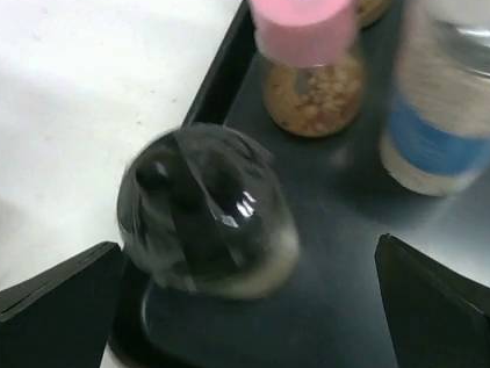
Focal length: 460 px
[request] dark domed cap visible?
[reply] Yes
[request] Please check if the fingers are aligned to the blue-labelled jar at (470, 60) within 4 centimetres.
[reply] No
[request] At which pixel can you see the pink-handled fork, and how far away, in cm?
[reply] No pink-handled fork visible
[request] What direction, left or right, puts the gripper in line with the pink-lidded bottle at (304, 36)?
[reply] Right
